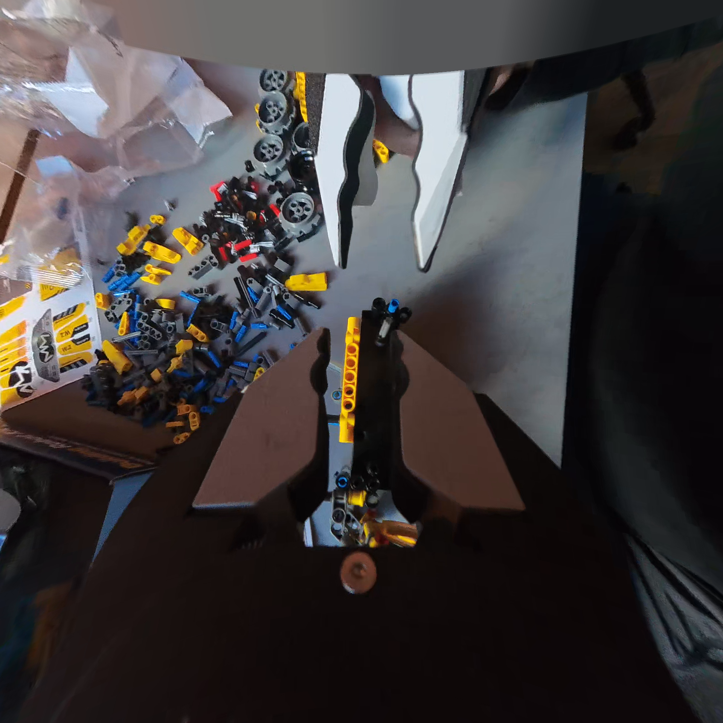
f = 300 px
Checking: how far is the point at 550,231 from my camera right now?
9.2 inches
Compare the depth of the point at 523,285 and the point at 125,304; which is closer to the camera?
the point at 523,285
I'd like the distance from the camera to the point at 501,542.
2.3 inches
